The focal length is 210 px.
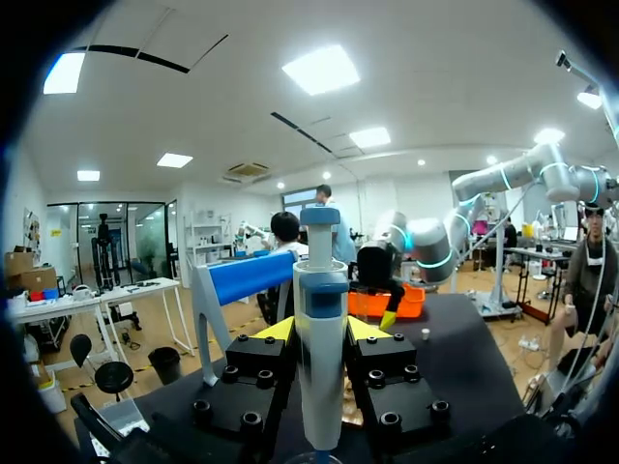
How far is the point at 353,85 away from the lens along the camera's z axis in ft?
5.74

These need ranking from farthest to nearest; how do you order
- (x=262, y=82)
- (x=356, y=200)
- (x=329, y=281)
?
(x=356, y=200) → (x=262, y=82) → (x=329, y=281)

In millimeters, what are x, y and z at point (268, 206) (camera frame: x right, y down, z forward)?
(-1609, -1115, 6292)

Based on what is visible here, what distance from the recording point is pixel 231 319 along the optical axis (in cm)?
246.0

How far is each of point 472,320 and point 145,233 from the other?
6.36 metres

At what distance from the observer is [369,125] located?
2.69 m

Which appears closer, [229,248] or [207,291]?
[207,291]

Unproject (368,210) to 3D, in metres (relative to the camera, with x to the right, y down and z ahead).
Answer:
(1.321, -0.853, 5.436)

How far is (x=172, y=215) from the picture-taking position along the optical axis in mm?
4603

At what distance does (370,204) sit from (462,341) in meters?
5.23

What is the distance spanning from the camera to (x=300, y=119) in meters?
2.44

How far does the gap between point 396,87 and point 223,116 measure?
210.4cm

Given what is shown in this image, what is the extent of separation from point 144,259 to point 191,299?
2.50 m

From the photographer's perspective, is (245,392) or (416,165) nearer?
(245,392)

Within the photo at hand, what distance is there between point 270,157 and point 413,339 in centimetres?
389.8

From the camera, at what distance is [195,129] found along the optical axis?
6.962ft

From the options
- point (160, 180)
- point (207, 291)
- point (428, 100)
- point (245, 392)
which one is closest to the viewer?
point (245, 392)

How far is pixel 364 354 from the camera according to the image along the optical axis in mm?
64

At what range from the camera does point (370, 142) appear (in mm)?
3210

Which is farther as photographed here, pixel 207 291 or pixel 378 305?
pixel 378 305

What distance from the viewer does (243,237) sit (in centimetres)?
299.0

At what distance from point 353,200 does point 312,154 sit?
2.27 metres

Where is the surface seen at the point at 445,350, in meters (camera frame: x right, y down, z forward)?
(0.319, 0.276, 0.395)
